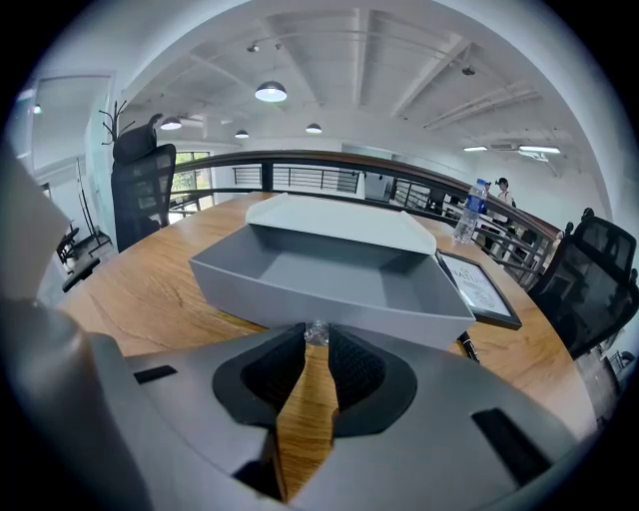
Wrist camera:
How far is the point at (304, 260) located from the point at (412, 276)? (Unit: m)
~0.162 m
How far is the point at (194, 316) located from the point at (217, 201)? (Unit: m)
~6.396 m
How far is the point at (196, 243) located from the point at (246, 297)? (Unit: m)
~0.229 m
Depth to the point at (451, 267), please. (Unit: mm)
~248 mm
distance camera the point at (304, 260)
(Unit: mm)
~223 mm
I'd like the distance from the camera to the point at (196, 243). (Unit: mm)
~248 mm
